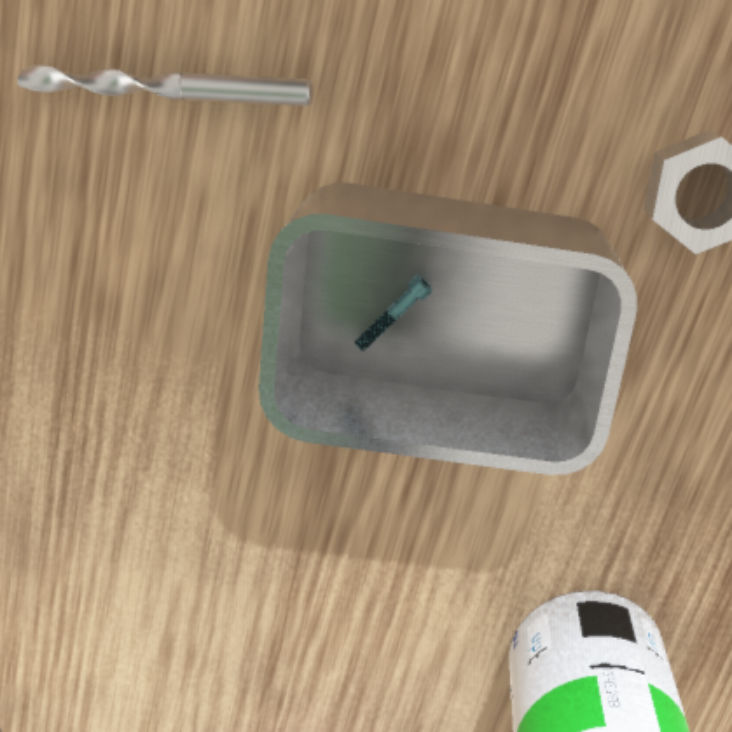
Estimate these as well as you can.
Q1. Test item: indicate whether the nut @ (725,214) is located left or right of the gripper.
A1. right

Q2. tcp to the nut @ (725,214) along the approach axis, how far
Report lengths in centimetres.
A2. 27.7

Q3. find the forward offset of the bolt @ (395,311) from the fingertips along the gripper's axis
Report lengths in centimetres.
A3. 27.7

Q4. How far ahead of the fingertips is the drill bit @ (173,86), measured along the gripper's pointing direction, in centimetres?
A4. 27.9

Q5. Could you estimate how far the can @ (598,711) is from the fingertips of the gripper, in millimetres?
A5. 274

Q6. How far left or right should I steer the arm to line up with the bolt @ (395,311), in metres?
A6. 0.026 left

